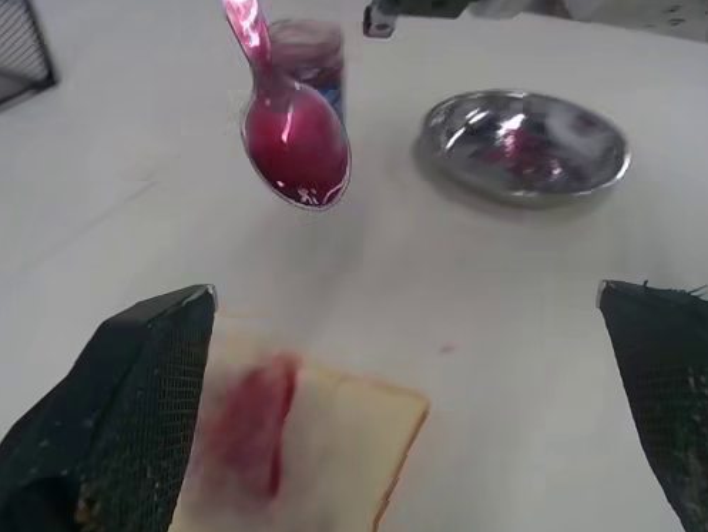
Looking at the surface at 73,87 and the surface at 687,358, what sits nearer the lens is the surface at 687,358.
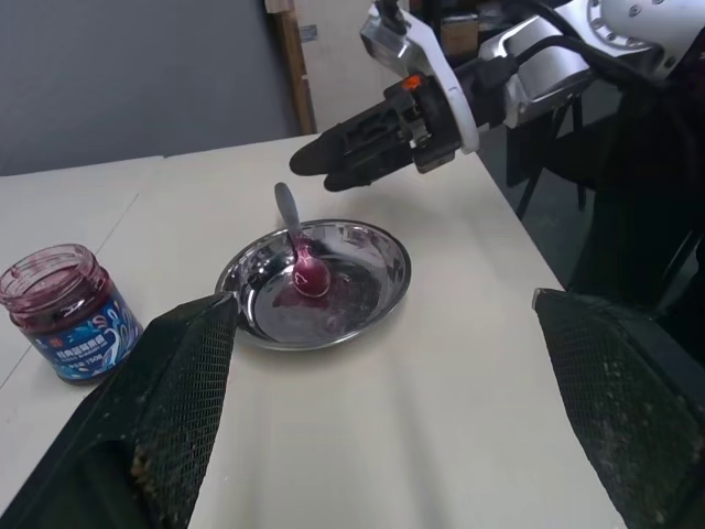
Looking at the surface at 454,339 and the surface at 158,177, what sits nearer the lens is the surface at 454,339.
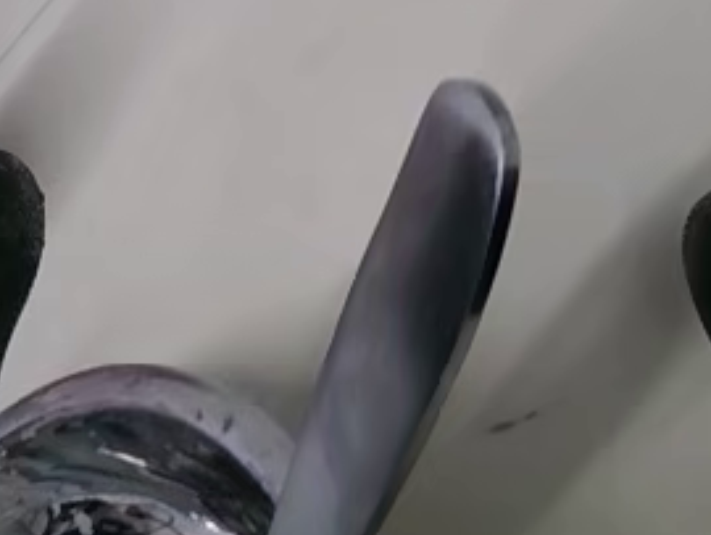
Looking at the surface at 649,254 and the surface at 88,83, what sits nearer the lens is the surface at 649,254.
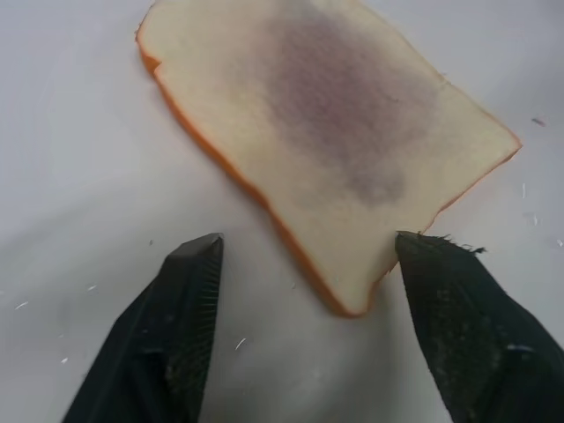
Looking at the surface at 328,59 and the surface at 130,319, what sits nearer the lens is the surface at 130,319.
